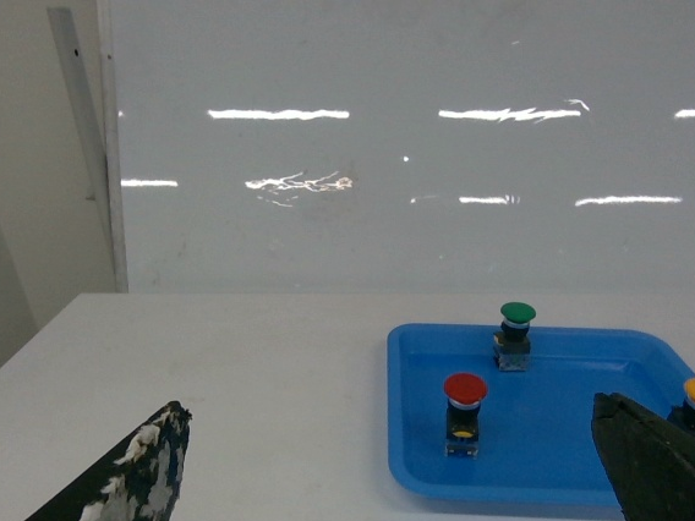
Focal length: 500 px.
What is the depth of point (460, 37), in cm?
70.1
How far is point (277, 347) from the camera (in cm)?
62.0
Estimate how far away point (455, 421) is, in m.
0.44
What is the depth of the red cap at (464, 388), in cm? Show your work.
Actual span ≈ 3.6 cm
Endpoints: (444, 388), (487, 388)
Span in the image = 487 - 444 = 43 px
Depth = focal length × actual span / span in the image = 500 × 3.6 / 43 = 41.9 cm
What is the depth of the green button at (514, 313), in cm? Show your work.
Actual span ≈ 3.6 cm
Endpoints: (502, 313), (535, 313)
Span in the image = 535 - 502 = 33 px
Depth = focal length × actual span / span in the image = 500 × 3.6 / 33 = 54.5 cm
